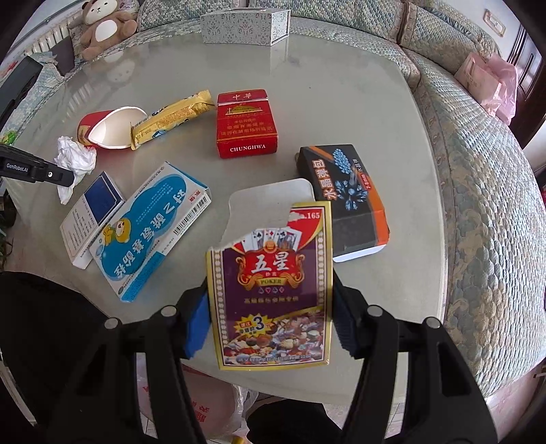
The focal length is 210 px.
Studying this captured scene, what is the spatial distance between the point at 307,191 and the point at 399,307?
0.12m

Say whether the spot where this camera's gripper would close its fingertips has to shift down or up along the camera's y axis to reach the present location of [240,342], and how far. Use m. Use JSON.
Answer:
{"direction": "down", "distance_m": 0.023}

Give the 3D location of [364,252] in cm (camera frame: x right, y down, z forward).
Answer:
(6.8, 2.5, 14.6)

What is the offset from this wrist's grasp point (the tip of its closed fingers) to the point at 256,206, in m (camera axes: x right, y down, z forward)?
(-0.013, -0.045, 0.012)

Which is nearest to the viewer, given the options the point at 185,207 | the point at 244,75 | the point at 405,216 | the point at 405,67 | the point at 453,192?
the point at 185,207

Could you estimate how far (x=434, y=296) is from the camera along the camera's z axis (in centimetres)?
14.2

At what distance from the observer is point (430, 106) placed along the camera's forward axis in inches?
18.10

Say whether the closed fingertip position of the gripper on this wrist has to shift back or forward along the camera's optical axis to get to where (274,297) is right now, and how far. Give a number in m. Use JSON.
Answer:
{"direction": "back", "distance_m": 0.039}

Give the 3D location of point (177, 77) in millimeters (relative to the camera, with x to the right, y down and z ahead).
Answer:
(-169, -250, 279)

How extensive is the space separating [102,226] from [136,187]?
0.06 metres

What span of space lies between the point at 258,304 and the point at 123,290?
0.11 metres

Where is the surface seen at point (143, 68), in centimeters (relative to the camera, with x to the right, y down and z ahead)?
(-30.0, -34.6, 31.9)

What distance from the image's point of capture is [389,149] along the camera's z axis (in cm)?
21.2

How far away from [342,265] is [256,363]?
3.89 inches

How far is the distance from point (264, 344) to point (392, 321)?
5.9 cm

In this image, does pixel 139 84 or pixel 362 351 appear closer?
pixel 362 351

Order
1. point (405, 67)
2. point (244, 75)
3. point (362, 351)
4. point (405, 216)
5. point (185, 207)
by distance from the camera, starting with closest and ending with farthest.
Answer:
point (362, 351) < point (185, 207) < point (405, 216) < point (244, 75) < point (405, 67)

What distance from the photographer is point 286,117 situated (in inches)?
8.86

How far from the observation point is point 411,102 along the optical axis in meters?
0.27

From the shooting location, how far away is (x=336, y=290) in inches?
3.62

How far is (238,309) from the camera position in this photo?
0.293 feet

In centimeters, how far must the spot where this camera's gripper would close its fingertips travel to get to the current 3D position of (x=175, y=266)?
8.1

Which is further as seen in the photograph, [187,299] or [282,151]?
[282,151]

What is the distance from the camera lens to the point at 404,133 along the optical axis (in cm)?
22.9

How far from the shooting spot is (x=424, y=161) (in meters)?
0.21

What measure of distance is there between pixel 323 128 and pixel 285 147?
0.06 meters

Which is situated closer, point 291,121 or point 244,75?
point 291,121
